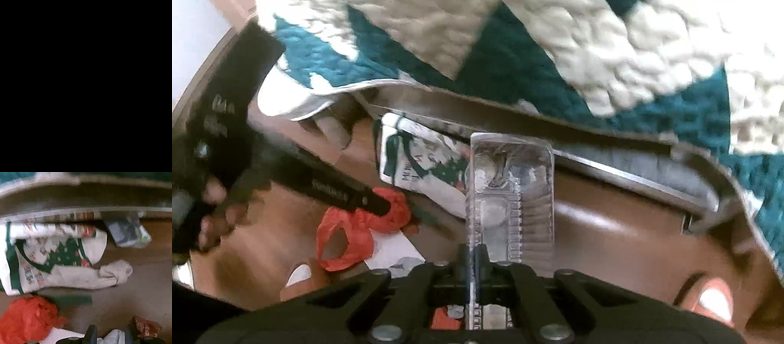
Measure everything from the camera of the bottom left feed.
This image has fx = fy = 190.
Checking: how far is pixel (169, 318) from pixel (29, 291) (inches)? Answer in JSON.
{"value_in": 10.7}
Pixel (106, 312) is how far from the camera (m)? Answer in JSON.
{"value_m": 0.331}
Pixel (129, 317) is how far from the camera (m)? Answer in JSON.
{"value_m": 0.332}
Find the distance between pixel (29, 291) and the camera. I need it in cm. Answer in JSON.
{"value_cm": 30.8}
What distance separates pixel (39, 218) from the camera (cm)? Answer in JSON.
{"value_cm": 25.8}
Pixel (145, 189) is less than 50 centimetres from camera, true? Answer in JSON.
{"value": true}
